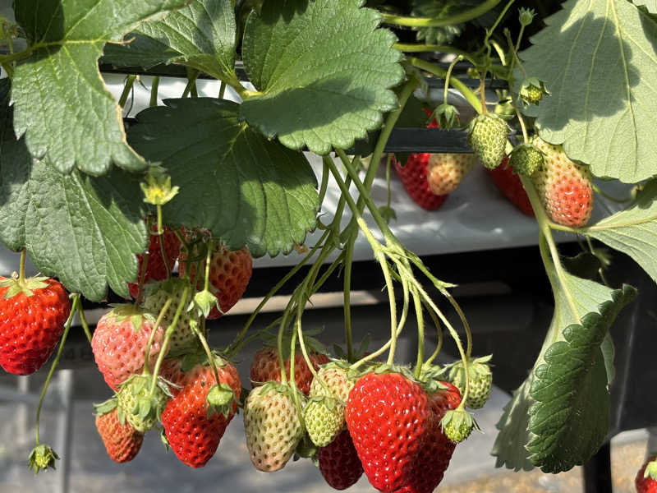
**Question:** What's the depth to the green unripe strawberry @ x=271, y=426? Measure in cm. Tell me briefly.
**Answer:** Roughly 54.2 cm from the viewpoint.

**Question:** Tell me the distance from the viewpoint to the large strawberry leaf @ x=564, y=380. Measure in cm. Tell me briefly.
**Answer:** Somewhere near 54.9 cm.

**Question:** The unripe white strawberry @ x=563, y=186 — depth? Measure in cm. Tell me briefly.
**Answer:** About 62.0 cm from the camera.

**Question:** How far off is the pale pink strawberry @ x=124, y=343 from the ripe red strawberry @ x=199, y=414? Measure in cm. Tell me briefly.
**Answer:** Estimated: 4.6 cm.

**Question:** Say how far the unripe white strawberry @ x=563, y=186 is from the green unripe strawberry @ x=271, y=426. Measure in cm. Tell me briefly.
**Answer:** My estimate is 19.1 cm.

**Question:** What's the distance from my viewpoint to the ripe red strawberry @ x=199, y=414? Measure in cm. Tell me briefly.
**Answer:** Depth: 54.6 cm.

**Question:** How far are the large strawberry leaf @ x=564, y=380 and the spot at pixel x=504, y=219 from each other? Measure in cm. Tell me briefly.
**Answer:** approx 26.5 cm

**Question:** I'm trying to figure out how much farther back the spot at pixel x=532, y=140 is than the pale pink strawberry @ x=124, y=343. Any idea? Measure in cm. Tell me briefly.
**Answer:** About 9.6 cm further away.

